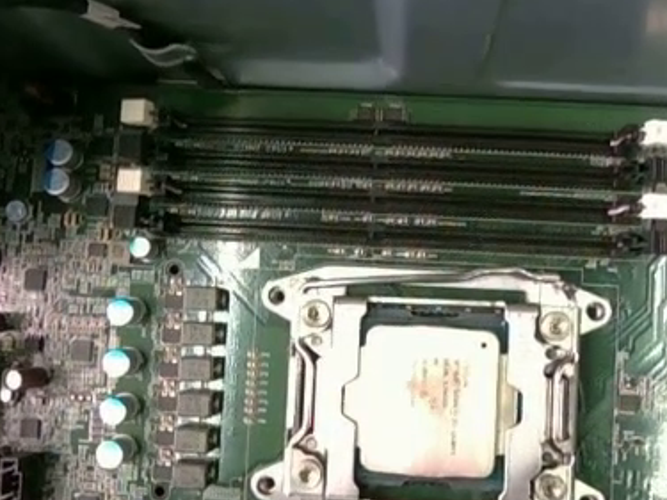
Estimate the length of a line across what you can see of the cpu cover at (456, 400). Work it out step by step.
Physical span ~ 8.2 cm
Edge pixels: (288, 394), (575, 405)
Apparent span = sqrt((575 - 288)**2 + (405 - 394)**2) = 287 px
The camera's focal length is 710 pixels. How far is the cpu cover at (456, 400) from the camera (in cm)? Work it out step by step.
Distance from the camera = focal length * physical span / apparent span = 710 * 8.2 / 287 = 20.3 cm
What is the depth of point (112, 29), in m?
0.18
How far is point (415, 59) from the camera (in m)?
0.19
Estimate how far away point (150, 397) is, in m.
0.21
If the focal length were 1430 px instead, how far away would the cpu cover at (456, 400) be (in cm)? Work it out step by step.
Distance from the camera = focal length * physical span / apparent span = 1430 * 8.2 / 287 = 40.9 cm
